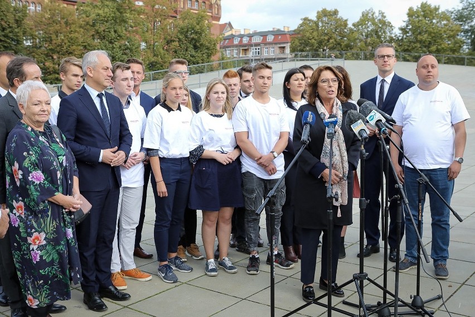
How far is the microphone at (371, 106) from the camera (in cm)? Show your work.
Edges: (359, 98), (394, 123)
Actual size parallel to the image plane: about 35.5 cm
Apparent size = sqrt((394 - 359)^2 + (123 - 98)^2) = 43 px
Focal length: about 490 px
Depth = focal length * actual size / apparent size = 490 * 35.5 / 43 = 404.5 cm
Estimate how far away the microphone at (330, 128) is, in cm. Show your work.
Edges: (332, 114), (327, 138)
Actual size parallel to the image plane: about 19.4 cm
Apparent size = sqrt((332 - 327)^2 + (138 - 114)^2) = 25 px
Depth = focal length * actual size / apparent size = 490 * 19.4 / 25 = 380.2 cm
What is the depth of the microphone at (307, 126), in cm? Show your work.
Edges: (310, 111), (303, 144)
Actual size parallel to the image plane: about 27.4 cm
Apparent size = sqrt((310 - 303)^2 + (144 - 111)^2) = 34 px
Depth = focal length * actual size / apparent size = 490 * 27.4 / 34 = 394.9 cm
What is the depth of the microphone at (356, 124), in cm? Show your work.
Edges: (346, 113), (368, 137)
Actual size parallel to the image plane: about 25.7 cm
Apparent size = sqrt((368 - 346)^2 + (137 - 113)^2) = 33 px
Depth = focal length * actual size / apparent size = 490 * 25.7 / 33 = 381.6 cm
